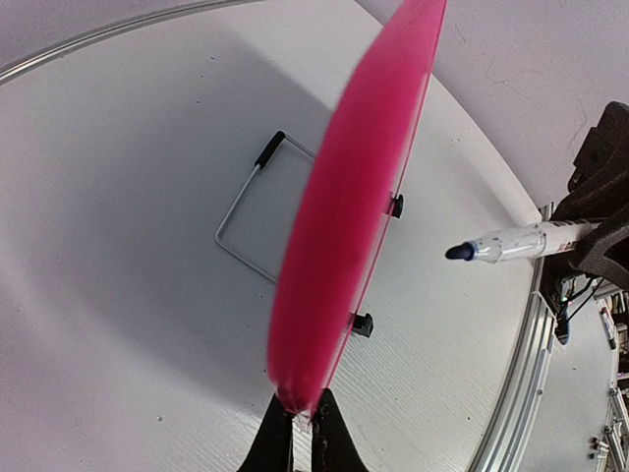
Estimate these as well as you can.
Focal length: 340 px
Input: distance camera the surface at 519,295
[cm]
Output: I'd say 48.7 cm.
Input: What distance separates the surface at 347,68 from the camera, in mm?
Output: Roughly 499 mm.
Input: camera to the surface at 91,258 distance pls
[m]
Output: Approximately 0.235 m.
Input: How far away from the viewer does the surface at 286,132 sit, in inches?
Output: About 15.0 in from the camera.
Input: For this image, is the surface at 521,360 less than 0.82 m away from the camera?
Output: Yes
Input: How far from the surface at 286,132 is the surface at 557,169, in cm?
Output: That's roughly 64.2 cm.
